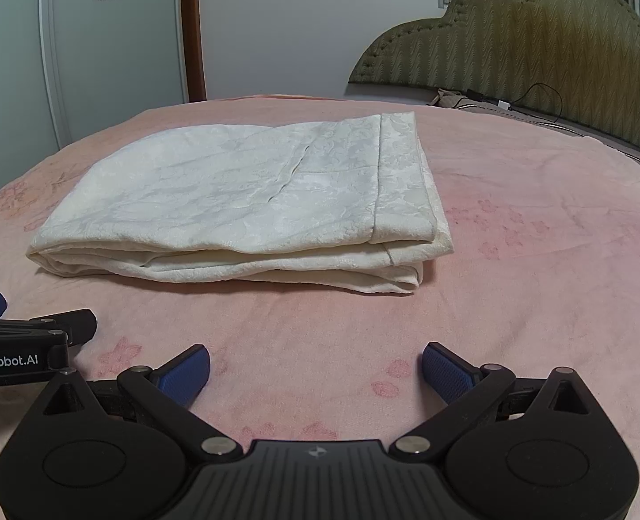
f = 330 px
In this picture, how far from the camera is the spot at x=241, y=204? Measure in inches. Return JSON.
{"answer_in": 7.9}
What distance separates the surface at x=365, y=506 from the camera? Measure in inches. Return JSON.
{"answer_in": 1.7}
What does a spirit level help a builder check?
It helps check whether a surface is perfectly horizontal or vertical.
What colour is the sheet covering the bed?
The sheet on the bed is pink.
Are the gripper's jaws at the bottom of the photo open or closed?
They are open
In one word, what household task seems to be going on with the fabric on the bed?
Folding
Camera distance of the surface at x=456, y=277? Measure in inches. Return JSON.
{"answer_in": 7.4}
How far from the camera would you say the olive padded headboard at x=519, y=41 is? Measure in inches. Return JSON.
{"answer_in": 40.3}
